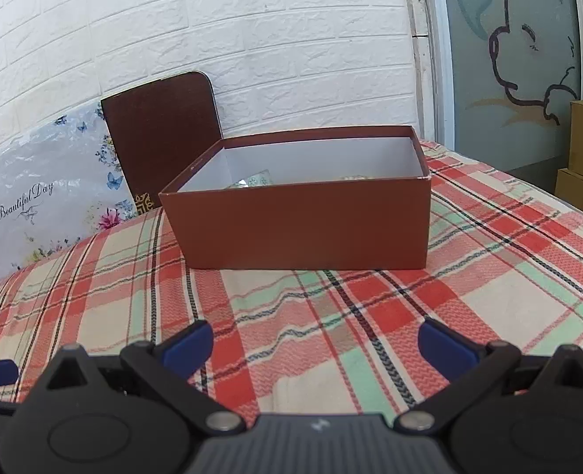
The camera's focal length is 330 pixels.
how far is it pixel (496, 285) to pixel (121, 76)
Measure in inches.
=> approx. 26.1 in
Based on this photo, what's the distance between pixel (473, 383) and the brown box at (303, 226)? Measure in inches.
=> approx. 10.1 in
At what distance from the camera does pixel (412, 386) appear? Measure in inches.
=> approx. 7.6 in
